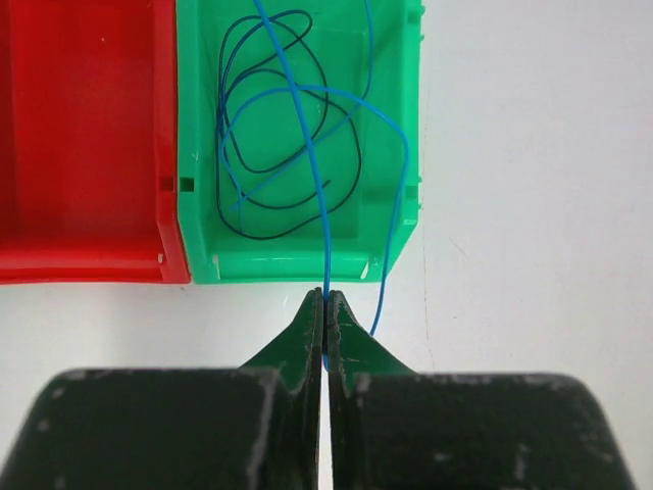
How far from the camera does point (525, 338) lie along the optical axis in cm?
31.7

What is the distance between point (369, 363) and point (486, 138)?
266 mm

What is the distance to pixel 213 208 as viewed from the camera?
0.25 meters

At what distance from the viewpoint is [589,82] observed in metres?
0.31

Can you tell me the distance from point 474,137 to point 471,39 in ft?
0.23

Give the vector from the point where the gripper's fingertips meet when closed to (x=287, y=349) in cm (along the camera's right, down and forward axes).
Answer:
(-0.8, 0.5, -6.2)

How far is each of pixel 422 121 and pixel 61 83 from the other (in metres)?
0.24

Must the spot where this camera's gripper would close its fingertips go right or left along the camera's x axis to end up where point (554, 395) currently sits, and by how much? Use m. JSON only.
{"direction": "right", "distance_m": 0.021}

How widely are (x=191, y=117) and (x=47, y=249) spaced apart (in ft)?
0.35

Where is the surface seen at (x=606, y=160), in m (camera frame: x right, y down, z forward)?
(0.222, -0.070, 0.317)

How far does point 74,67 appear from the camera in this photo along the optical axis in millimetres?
247

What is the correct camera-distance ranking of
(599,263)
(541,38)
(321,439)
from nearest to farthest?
(321,439) → (541,38) → (599,263)

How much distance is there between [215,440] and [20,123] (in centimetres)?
29.5

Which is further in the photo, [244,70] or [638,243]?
[638,243]

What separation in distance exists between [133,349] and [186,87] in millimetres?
176

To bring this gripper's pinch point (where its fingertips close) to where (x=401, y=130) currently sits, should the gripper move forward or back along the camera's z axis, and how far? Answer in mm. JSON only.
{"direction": "forward", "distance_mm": 59}

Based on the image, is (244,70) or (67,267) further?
(244,70)

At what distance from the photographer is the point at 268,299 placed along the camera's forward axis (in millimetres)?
279

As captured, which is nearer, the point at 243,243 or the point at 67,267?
the point at 67,267

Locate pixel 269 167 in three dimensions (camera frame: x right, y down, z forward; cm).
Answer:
(-4.1, -5.5, 27.1)

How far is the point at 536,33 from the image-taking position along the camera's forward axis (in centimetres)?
29.9

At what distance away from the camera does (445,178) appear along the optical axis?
0.29 meters

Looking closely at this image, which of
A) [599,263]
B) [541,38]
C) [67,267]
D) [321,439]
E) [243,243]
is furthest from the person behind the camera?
[599,263]

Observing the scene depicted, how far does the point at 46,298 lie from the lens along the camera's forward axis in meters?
0.25

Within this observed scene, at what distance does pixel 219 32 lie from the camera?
251 mm

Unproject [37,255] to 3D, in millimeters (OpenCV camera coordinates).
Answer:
(-154, 4, 207)

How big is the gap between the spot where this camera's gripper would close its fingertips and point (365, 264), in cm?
9.9
